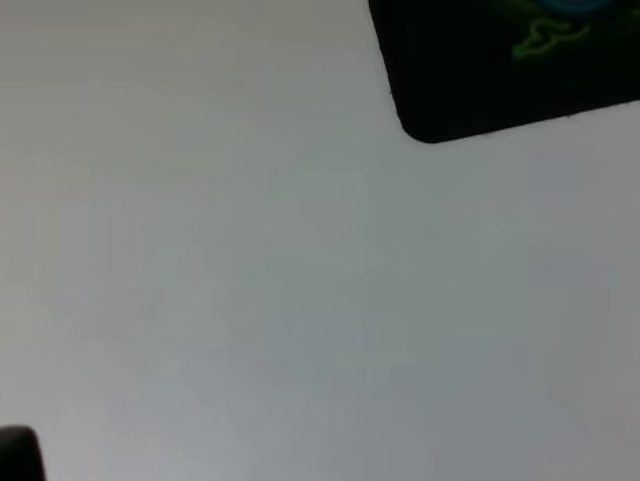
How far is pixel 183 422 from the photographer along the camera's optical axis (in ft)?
1.25

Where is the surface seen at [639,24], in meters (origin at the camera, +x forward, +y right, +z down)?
(0.474, 0.181, -0.122)

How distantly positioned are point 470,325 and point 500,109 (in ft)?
0.44

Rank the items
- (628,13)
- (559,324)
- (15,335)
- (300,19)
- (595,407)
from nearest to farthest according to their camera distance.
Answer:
(595,407) → (559,324) → (15,335) → (628,13) → (300,19)

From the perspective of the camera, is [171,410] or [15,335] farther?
[15,335]

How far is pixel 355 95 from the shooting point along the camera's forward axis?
1.553 ft

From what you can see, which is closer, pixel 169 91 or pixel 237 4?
pixel 169 91

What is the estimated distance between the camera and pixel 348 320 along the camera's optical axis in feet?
1.30

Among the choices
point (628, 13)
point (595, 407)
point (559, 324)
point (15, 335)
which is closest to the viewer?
point (595, 407)

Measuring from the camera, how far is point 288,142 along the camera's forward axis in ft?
1.51

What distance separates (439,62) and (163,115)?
160mm

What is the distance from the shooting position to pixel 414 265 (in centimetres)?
40.7

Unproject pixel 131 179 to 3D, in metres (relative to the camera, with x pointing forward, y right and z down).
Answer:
(0.461, -0.102, -0.033)

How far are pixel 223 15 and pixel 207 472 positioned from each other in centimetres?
28.5

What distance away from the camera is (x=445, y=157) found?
44.1 cm

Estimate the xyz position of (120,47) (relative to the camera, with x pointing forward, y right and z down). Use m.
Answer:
(0.518, -0.120, -0.116)

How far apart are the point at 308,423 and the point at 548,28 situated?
0.27m

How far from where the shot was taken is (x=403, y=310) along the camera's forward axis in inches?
15.53

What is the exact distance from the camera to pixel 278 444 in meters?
0.37

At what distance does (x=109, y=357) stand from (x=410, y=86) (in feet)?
0.72

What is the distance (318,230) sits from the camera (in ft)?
1.40

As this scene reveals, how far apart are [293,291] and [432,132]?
0.390ft

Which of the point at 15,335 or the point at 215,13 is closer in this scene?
the point at 15,335
